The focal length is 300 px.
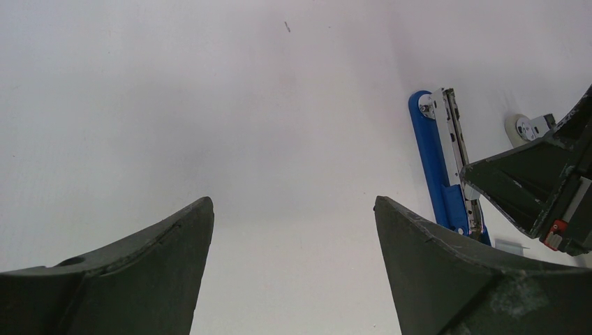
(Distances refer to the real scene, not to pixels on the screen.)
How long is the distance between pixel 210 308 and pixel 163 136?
0.135 meters

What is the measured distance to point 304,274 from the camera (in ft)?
0.777

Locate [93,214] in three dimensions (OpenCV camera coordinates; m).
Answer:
(-0.144, 0.031, 0.210)

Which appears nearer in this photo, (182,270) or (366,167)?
(182,270)

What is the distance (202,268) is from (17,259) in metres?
0.152

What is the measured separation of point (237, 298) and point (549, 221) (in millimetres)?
210

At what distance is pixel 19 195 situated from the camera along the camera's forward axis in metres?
0.201

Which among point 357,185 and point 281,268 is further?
point 357,185

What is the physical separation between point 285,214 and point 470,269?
185 mm

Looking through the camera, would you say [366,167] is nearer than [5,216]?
No

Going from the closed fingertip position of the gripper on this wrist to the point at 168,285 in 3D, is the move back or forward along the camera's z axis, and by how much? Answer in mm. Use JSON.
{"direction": "back", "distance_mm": 52}

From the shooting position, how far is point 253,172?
0.248 metres

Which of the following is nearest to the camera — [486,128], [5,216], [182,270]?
[182,270]

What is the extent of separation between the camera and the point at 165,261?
0.095 m

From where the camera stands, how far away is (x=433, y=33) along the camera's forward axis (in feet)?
1.154

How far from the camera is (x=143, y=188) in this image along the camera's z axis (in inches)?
8.79

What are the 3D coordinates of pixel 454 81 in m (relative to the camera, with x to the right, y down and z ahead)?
(0.176, -0.101, 0.339)

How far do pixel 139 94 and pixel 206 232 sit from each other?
162 millimetres

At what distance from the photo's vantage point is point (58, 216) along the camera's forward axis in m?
0.204

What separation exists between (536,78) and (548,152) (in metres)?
0.268

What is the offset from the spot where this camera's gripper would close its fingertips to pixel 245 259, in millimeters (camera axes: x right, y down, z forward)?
(-38, 51, 79)

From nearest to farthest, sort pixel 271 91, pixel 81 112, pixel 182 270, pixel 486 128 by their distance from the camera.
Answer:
pixel 182 270, pixel 81 112, pixel 271 91, pixel 486 128

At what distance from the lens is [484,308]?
0.209ft

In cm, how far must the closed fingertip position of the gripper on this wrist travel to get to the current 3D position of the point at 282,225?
9.8

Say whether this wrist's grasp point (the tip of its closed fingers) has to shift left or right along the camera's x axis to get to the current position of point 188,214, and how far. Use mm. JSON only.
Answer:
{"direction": "left", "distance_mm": 41}

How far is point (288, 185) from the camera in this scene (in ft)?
0.831

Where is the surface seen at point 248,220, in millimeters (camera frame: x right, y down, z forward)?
(-40, 39, 237)
